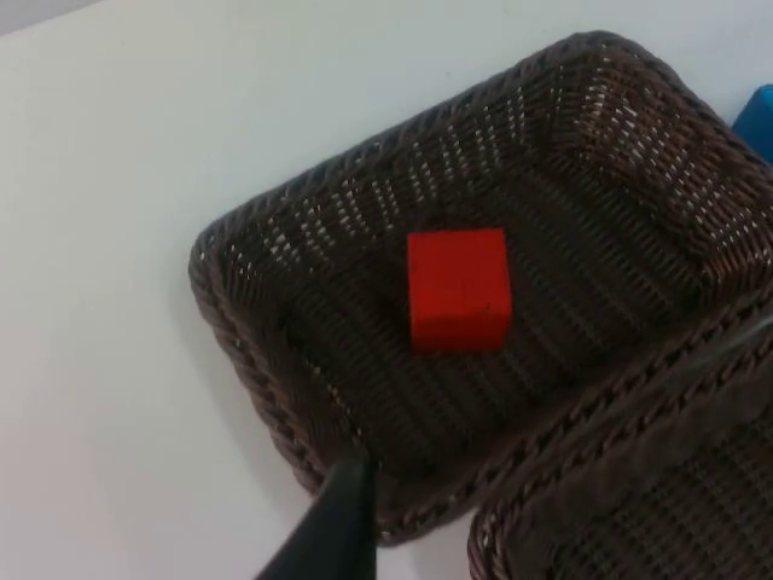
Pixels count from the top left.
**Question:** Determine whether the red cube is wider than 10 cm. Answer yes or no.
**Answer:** No

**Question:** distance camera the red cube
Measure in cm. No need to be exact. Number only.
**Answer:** 36

